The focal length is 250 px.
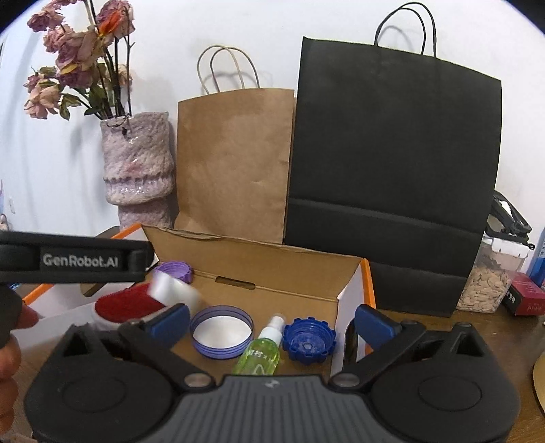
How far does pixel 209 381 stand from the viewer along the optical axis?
0.183 feet

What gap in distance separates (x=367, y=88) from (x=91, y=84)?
1.218ft

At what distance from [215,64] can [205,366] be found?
1.442 feet

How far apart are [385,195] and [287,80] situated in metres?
0.231

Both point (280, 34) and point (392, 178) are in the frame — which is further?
point (280, 34)

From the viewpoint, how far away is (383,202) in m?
0.263

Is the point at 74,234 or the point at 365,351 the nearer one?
the point at 365,351

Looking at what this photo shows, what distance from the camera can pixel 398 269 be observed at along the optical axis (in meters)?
0.284

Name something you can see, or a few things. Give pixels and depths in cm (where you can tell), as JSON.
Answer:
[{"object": "red packet", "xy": [524, 296]}, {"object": "blurred white roll", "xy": [171, 290]}, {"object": "red brush", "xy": [124, 305], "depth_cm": 20.1}, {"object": "green spray bottle", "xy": [262, 354], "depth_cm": 20.6}, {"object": "blue-rimmed lid", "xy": [221, 332], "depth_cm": 25.4}, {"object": "blue ridged cap", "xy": [309, 344], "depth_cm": 23.0}]

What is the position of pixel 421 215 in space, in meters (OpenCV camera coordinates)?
(0.169, -0.035, 0.253)

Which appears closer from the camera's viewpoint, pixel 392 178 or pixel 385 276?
pixel 392 178

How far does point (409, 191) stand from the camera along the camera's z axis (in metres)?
0.248

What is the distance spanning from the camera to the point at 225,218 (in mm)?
363

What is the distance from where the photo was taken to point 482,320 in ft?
0.874

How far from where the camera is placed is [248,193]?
1.112 ft

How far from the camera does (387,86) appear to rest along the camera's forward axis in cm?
21.3

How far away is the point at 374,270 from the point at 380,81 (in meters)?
0.222

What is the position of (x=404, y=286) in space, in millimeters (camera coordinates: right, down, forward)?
(166, 51, 289)
